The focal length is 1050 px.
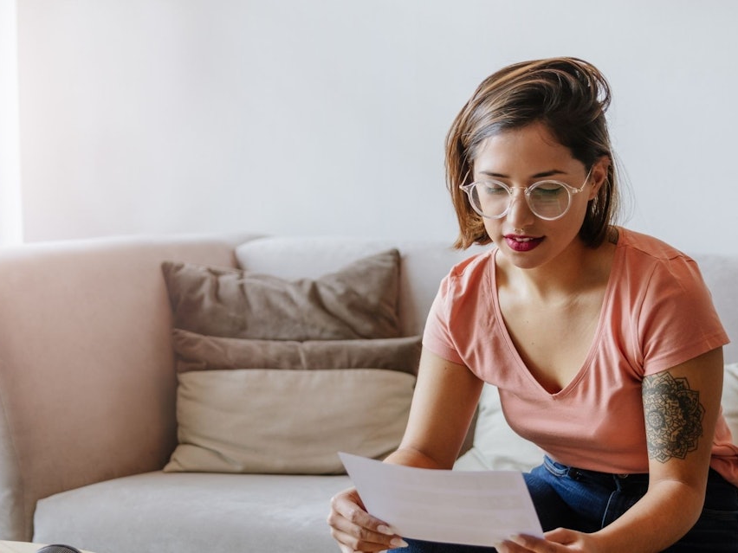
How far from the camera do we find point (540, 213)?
4.36ft

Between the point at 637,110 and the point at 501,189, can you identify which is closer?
the point at 501,189

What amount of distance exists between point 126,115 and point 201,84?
0.88ft

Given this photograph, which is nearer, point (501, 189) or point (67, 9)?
point (501, 189)

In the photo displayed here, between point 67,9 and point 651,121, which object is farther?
point 67,9

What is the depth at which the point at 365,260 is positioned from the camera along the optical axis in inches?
93.7

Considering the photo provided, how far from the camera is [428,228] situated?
270cm

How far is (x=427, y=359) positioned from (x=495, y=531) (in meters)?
0.44

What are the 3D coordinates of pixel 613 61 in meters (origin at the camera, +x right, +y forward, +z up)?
(0.57, 2.42, 0.50)

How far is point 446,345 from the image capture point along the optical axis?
1.52 m

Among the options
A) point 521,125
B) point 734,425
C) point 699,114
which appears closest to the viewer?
point 521,125

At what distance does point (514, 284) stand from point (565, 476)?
284mm

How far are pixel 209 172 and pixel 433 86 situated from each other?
0.72 metres

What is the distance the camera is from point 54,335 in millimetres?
2158

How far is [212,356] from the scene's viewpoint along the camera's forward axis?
2.28m

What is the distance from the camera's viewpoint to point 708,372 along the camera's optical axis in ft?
4.23

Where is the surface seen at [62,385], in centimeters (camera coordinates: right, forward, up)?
(-61, 215, -22)

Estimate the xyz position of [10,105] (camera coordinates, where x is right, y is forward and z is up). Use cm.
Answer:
(-104, 313, 50)

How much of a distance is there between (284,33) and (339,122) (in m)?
0.29

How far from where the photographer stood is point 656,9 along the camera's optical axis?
7.77 feet

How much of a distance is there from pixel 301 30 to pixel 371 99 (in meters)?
0.28

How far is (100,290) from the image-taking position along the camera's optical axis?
2.27 meters

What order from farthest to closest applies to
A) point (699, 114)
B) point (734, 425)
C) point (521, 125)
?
1. point (699, 114)
2. point (734, 425)
3. point (521, 125)
